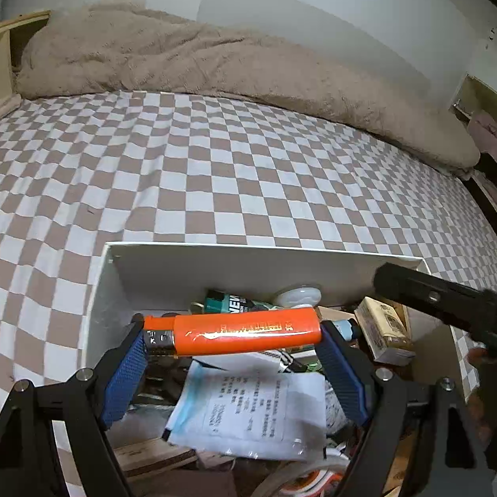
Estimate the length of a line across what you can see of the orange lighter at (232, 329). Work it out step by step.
Real size ≈ 1.8 cm
Edges: (231, 313), (234, 353)
Size in pixels = sqrt((234 - 231)^2 + (353 - 313)^2) = 40 px
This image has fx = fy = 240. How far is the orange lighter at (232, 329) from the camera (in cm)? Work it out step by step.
Depth = focal length * real size / size in pixels = 240 * 1.8 / 40 = 10.8 cm
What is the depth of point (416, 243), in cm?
41.7
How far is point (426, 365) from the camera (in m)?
0.18
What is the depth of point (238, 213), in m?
0.34
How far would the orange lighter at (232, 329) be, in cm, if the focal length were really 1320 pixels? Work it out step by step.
Depth = focal length * real size / size in pixels = 1320 * 1.8 / 40 = 59.4 cm
